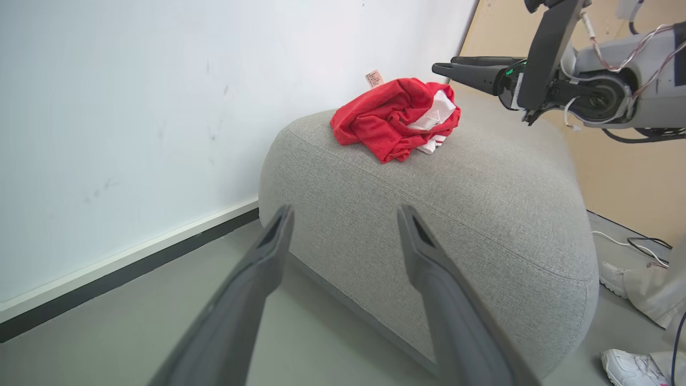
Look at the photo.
**which is deeper the grey seat seen at (482,215) or the dark baseboard seen at (134,268)**
dark baseboard

**How far is the spot at pixel (90,227) from where the picture was taken (inches)?**
15.4

**What is the distance between the camera and the spot at pixel (591,208) (inches)?**
48.9

**Depth estimate for the spot at pixel (622,271), please. Give it in inches.**
30.7

**Determine whether the spot at pixel (609,177) is positioned farther from the camera than the spot at pixel (110,152). Return a boolean.**
true

